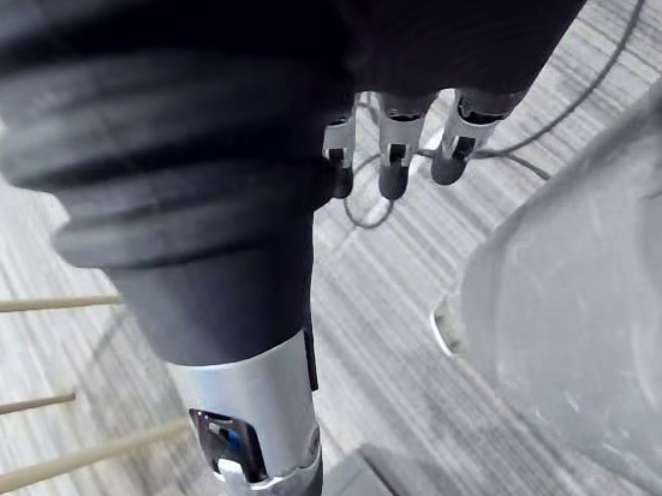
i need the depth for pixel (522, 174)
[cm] Approximately 50.7 centimeters.
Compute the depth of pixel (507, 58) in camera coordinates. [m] It's roughly 0.089 meters from the lens.
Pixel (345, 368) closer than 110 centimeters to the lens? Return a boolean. True
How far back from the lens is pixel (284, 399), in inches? Somewhere near 2.6 inches.
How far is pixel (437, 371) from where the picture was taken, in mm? Approximately 527 millimeters.
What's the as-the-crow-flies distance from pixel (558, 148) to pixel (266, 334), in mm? approx 551 millimeters
